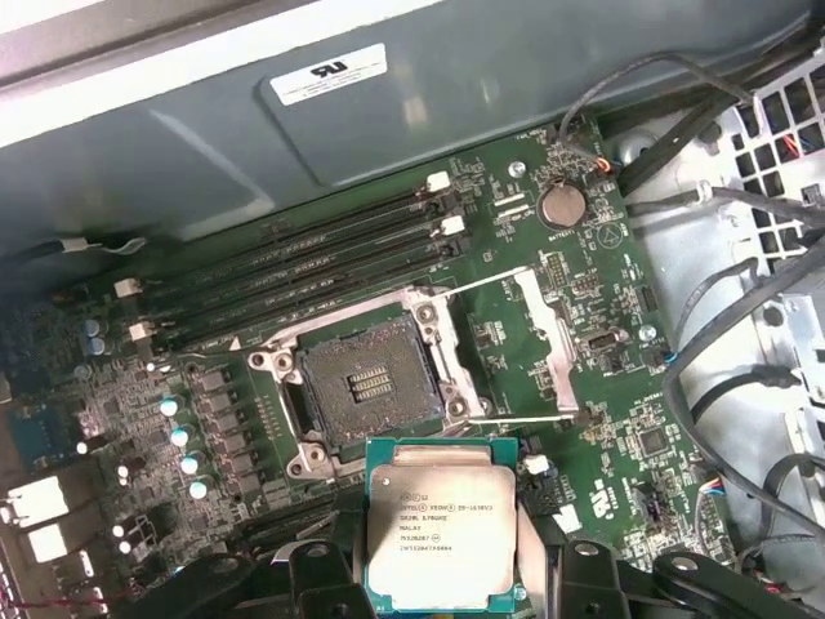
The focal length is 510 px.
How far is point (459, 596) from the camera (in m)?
0.146
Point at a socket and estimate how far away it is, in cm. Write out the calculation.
Position in the image: (369, 386)
Opposite edges: (287, 410), (457, 353)
Size in the image = sqrt((457 - 287)^2 + (410 - 353)^2) = 179 px
Actual size ≈ 8.5 cm
Depth = focal length * actual size / size in the image = 510 * 8.5 / 179 = 24.2 cm
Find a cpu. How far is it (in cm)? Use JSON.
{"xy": [441, 529], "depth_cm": 14.4}
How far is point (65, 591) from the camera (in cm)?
23.0
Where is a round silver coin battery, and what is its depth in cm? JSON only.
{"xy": [557, 203], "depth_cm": 24.0}
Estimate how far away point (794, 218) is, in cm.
22.2
